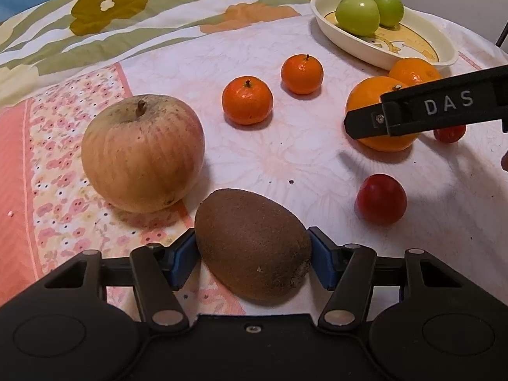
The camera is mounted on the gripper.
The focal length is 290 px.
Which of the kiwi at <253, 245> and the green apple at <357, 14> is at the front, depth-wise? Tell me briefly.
The kiwi is the nearer one.
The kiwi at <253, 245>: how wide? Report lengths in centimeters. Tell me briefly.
It measures about 6.0 centimeters.
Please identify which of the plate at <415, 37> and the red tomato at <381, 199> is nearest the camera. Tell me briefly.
The nearer one is the red tomato.
